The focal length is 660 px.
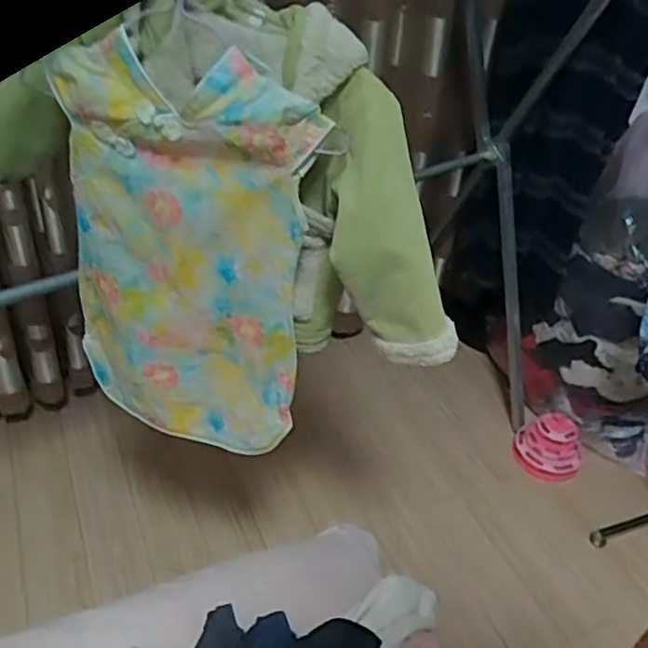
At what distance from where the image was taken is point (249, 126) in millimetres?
670

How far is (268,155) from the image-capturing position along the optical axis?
698 mm

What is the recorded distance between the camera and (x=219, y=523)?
1.536 metres

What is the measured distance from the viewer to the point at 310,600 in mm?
844

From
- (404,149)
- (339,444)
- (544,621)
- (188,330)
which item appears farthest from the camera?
(339,444)

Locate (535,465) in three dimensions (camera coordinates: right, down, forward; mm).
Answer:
(557, 373, 1742)

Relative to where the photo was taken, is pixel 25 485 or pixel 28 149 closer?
pixel 28 149

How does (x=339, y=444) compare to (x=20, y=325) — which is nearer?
(x=20, y=325)

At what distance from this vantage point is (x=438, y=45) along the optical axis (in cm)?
178.4

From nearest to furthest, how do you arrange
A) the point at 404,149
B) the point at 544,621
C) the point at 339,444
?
the point at 404,149, the point at 544,621, the point at 339,444

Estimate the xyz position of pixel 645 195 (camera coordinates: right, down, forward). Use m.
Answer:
(0.799, -0.318, 1.646)

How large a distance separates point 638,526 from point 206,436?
1170mm

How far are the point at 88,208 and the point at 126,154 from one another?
0.364ft

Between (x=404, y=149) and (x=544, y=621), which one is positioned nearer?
(x=404, y=149)

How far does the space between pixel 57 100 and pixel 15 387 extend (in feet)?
3.429

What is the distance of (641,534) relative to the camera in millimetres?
1586

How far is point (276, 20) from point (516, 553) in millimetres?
1352

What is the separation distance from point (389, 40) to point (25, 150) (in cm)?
126.7

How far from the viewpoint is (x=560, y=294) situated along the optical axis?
1.755m

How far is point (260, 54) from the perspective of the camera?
0.671 meters

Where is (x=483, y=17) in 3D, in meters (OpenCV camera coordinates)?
(0.426, -0.819, 1.769)

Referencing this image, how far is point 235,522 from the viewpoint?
154.5 centimetres

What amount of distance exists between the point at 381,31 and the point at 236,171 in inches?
46.35
